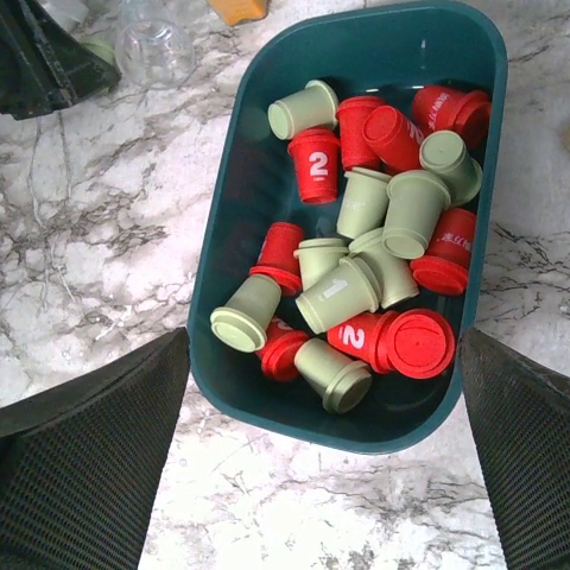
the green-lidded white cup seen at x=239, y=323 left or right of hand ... left
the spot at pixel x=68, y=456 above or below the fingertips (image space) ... below
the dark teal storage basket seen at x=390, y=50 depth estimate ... 29 cm
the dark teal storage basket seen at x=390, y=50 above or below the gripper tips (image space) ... above
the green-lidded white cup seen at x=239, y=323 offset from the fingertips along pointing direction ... 8 cm
